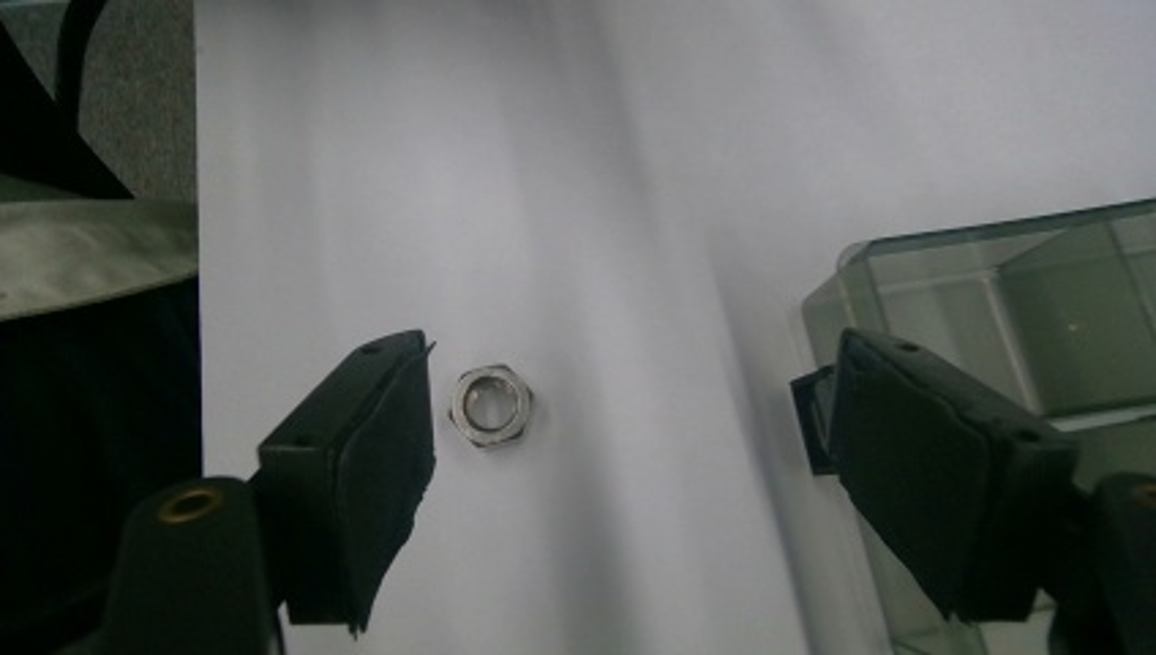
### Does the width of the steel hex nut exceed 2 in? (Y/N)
N

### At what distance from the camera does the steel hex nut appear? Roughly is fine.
The camera sees the steel hex nut at a depth of 7 in.

